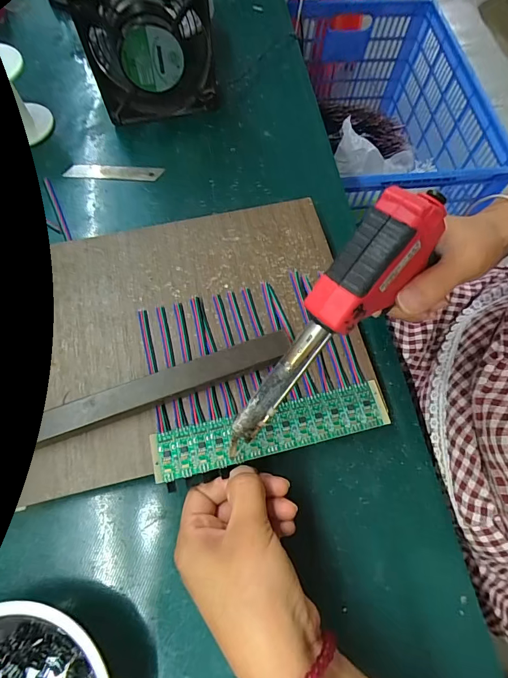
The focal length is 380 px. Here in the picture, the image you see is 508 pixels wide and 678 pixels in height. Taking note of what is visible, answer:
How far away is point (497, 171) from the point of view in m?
0.821

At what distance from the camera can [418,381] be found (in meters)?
0.393

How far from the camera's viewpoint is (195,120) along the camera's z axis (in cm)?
42.6

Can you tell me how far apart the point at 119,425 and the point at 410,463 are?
0.711 feet

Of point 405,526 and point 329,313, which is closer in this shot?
point 329,313

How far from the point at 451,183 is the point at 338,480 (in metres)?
0.785

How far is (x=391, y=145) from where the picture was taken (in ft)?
3.929

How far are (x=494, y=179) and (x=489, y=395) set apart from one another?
2.635 ft

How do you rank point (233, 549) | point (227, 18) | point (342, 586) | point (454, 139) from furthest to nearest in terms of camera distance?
point (454, 139) → point (227, 18) → point (342, 586) → point (233, 549)

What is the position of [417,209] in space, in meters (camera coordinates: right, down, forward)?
(0.082, -0.065, 0.191)

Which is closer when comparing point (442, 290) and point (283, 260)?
point (442, 290)

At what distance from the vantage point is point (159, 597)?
0.254 m

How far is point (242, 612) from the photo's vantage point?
7.26 inches

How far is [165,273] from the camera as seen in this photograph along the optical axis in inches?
12.25

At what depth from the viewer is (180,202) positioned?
387 millimetres

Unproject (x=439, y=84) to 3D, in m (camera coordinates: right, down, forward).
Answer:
(0.513, -0.705, 1.047)

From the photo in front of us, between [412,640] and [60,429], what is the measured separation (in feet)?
0.868

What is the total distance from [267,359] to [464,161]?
1.010m

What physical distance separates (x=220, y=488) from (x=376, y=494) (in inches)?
4.59

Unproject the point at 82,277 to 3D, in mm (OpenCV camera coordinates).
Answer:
(-140, -50, 309)

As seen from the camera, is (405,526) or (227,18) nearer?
(405,526)

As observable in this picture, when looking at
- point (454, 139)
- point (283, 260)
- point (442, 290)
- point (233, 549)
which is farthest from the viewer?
point (454, 139)

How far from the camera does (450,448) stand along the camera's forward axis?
0.325 m
